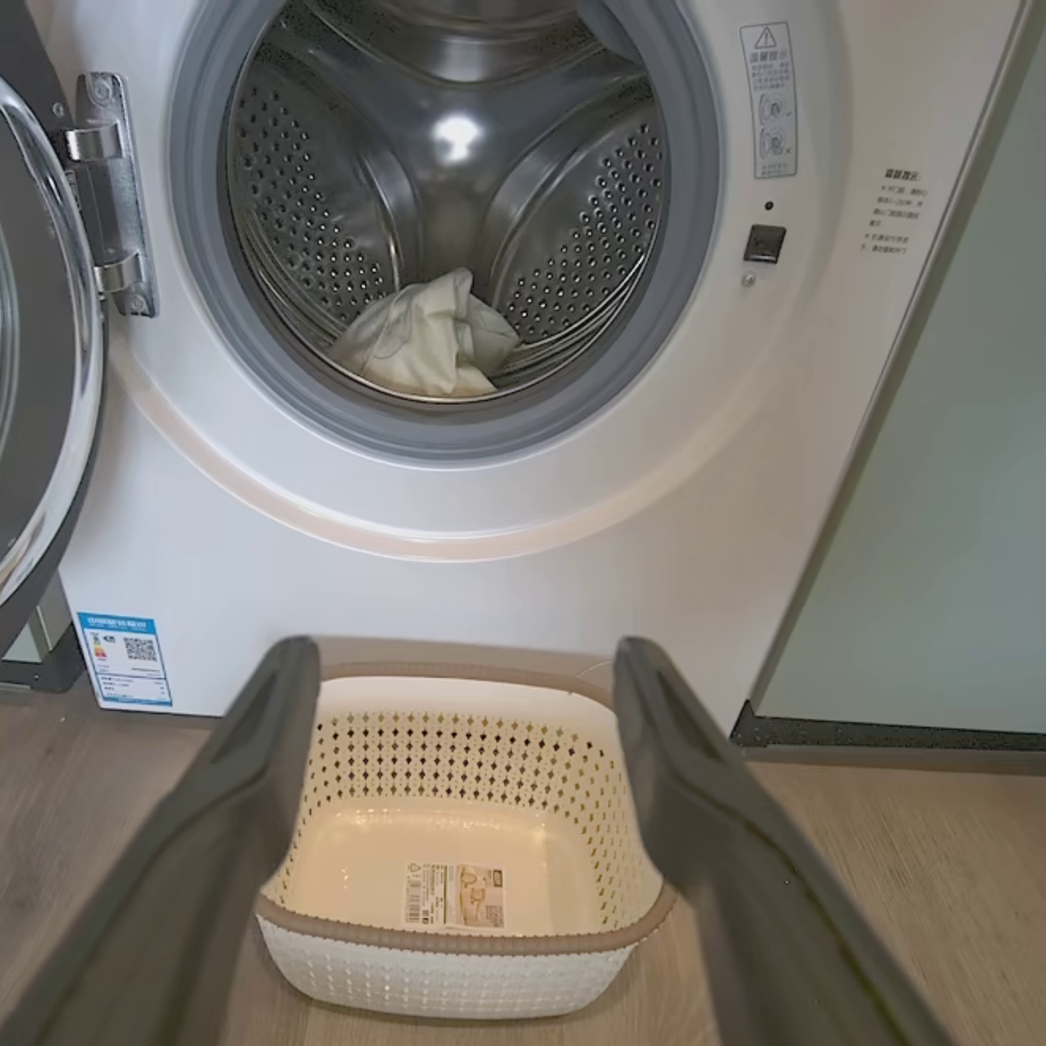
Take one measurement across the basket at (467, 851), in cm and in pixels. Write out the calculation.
Physical size ≈ 24.5 cm
Edges: (457, 1018), (478, 679)
Size in the image = √((478 - 457)² + (1018 - 679)²) = 340 px
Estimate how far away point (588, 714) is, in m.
0.631
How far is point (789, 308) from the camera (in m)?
0.498
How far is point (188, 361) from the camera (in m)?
0.539
